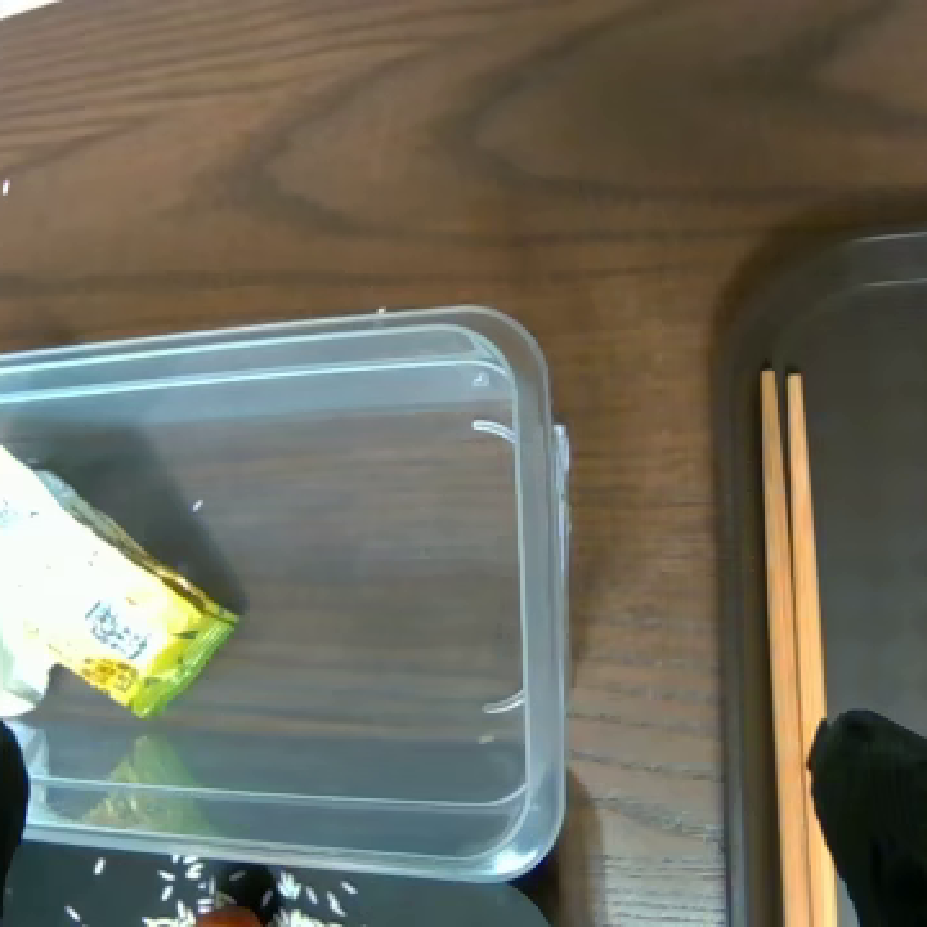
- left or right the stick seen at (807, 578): right
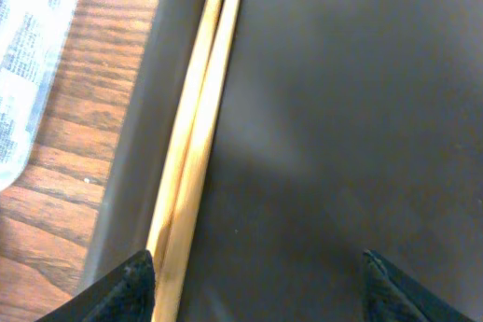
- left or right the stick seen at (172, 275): left
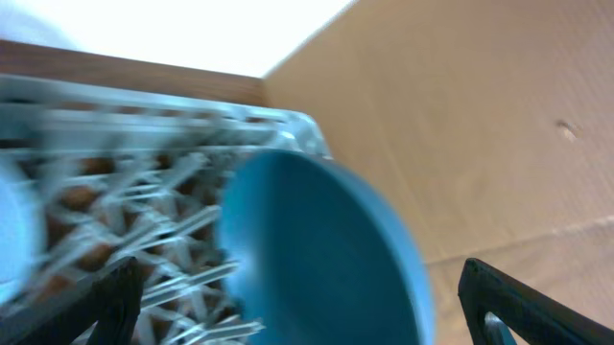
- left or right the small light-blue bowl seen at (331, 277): right
